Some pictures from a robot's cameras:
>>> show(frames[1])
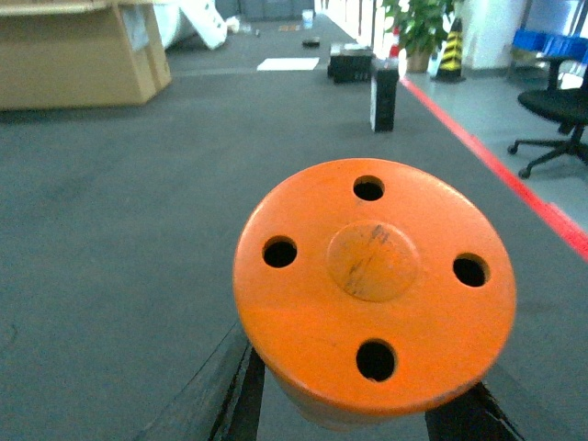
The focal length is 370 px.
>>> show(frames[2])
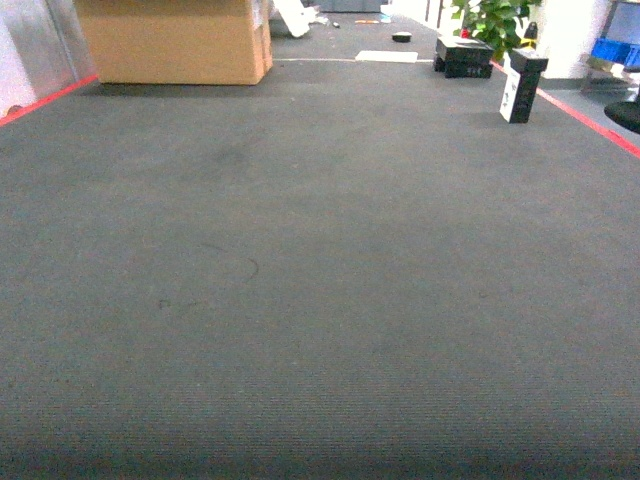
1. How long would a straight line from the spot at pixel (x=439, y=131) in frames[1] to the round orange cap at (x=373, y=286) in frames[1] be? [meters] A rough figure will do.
~0.82 meters
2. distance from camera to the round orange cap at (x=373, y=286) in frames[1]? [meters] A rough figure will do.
It's 0.06 meters away.
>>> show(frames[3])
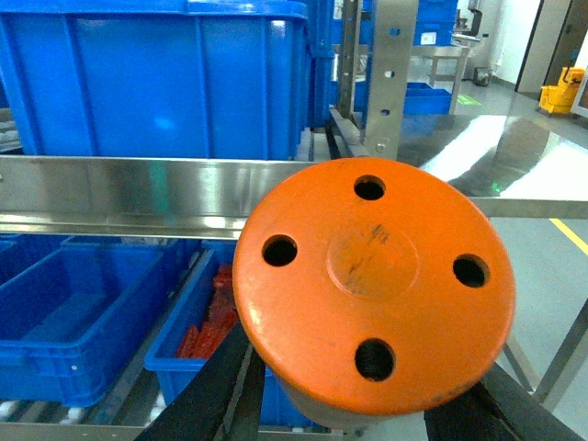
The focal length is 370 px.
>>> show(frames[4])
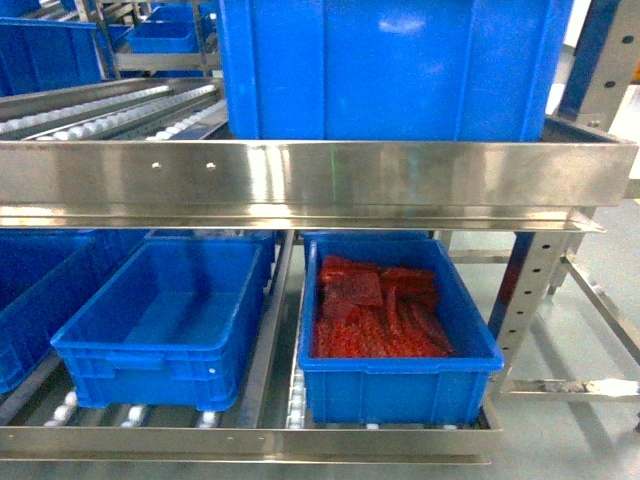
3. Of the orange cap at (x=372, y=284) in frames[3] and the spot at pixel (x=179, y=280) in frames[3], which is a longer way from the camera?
The spot at pixel (x=179, y=280) in frames[3] is more distant.
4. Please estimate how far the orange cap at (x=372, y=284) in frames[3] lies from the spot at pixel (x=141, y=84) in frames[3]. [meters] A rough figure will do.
Somewhere around 0.40 meters.
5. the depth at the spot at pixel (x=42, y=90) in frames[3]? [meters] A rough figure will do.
About 0.39 meters.
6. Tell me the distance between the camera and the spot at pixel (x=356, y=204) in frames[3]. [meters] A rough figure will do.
The camera is 0.07 meters from the spot at pixel (x=356, y=204) in frames[3].
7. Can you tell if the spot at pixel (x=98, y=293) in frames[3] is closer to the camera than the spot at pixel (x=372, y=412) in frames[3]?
no
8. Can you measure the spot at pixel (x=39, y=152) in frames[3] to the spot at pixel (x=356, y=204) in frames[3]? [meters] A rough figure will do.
~0.48 meters
